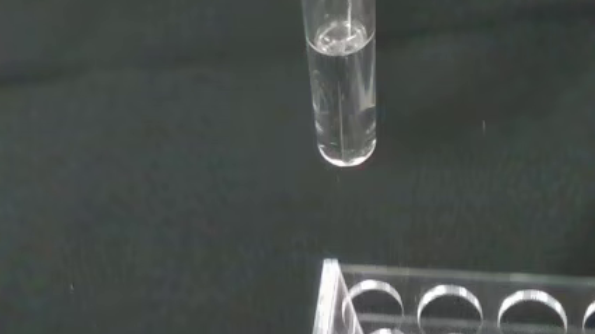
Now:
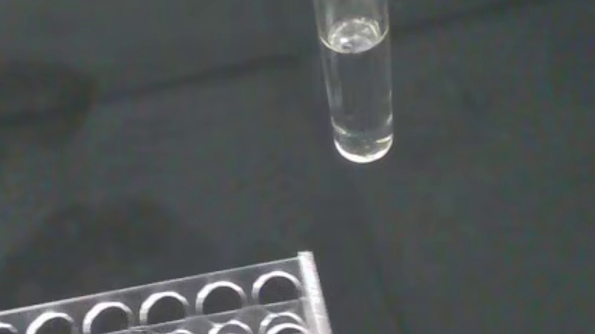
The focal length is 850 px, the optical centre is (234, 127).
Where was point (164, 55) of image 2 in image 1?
out of view
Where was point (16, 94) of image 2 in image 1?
out of view
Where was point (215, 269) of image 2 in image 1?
out of view
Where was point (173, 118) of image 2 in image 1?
out of view
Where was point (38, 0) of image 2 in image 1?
out of view
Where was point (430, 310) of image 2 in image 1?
out of view
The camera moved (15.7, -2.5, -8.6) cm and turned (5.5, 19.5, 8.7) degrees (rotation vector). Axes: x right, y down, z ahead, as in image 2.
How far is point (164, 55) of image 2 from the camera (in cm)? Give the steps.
Same point in image 1: out of view, so can't triangulate
Depth ≈ 56.7 cm
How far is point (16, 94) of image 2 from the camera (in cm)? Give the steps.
Same point in image 1: out of view, so can't triangulate
Depth ≈ 55.6 cm
